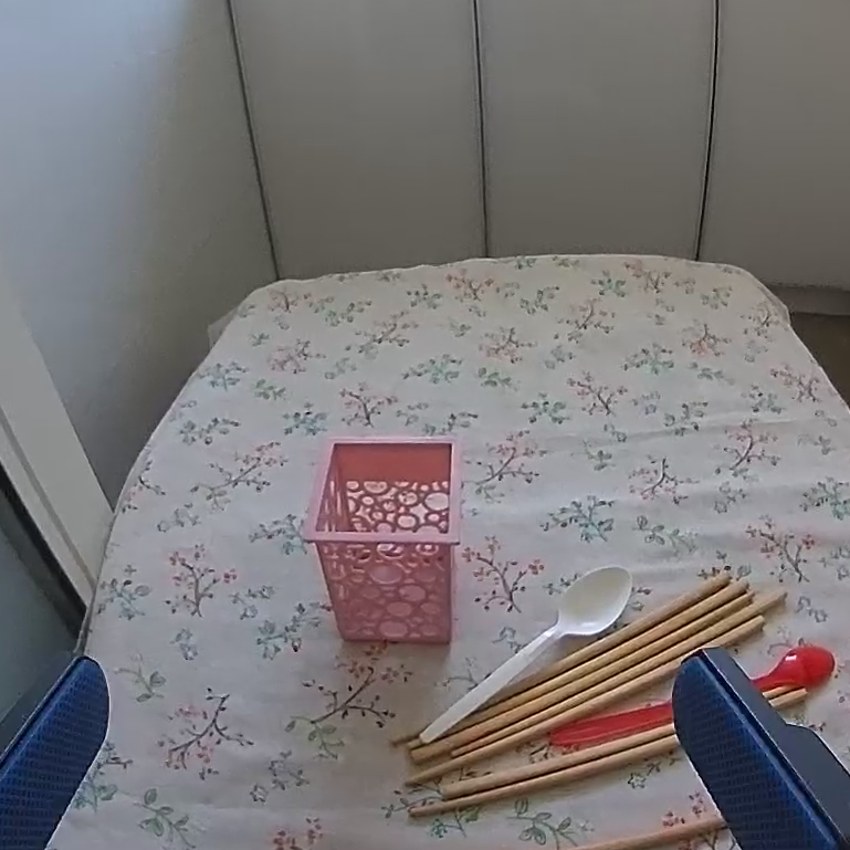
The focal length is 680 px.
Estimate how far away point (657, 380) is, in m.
0.580
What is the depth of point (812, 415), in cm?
52.3
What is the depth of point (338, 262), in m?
1.256
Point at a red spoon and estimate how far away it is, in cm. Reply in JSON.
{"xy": [809, 663], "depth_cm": 35.1}
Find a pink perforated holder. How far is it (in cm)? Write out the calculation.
Location: (386, 510)
Endpoints: (381, 438), (381, 640)
Apparent size = 640 - 438 = 202 px
Real size: about 12.0 cm
Distance from the camera = focal length * real size / apparent size = 680 * 12.0 / 202 = 40.4 cm
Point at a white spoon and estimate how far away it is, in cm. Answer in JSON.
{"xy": [595, 599], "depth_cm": 40.4}
